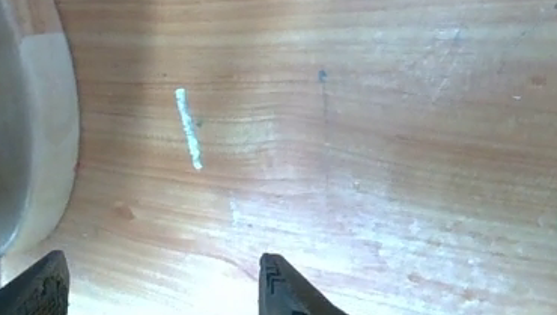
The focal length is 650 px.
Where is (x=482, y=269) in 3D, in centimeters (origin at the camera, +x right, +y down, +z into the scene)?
(4.8, 2.7, 16.2)

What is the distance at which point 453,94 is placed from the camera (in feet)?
0.51

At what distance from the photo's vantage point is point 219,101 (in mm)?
194

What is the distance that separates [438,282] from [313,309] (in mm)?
71

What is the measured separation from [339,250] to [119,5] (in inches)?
4.12

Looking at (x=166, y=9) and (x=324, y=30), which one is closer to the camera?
(x=324, y=30)

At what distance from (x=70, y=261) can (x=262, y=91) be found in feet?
0.40

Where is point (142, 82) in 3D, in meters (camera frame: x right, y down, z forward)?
(-0.045, -0.025, 0.210)

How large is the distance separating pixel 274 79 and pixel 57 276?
3.30 inches

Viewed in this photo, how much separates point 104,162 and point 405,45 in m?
0.12

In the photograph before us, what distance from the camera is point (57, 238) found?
0.26 meters

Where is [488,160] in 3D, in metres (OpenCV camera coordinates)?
(0.047, 0.001, 0.156)

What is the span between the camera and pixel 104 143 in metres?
0.23

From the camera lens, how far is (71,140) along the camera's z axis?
23.1 centimetres

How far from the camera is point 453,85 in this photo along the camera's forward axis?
0.16 meters

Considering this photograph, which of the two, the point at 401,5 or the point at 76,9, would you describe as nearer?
the point at 401,5

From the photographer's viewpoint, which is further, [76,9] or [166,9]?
[76,9]

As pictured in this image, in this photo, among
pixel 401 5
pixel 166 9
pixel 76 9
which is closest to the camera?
pixel 401 5

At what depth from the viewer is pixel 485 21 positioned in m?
0.15

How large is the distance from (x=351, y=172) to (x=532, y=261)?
4.8 cm

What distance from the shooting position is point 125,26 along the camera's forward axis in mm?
209

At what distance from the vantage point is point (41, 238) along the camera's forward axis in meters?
0.26

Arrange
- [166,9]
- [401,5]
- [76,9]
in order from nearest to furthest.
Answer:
1. [401,5]
2. [166,9]
3. [76,9]
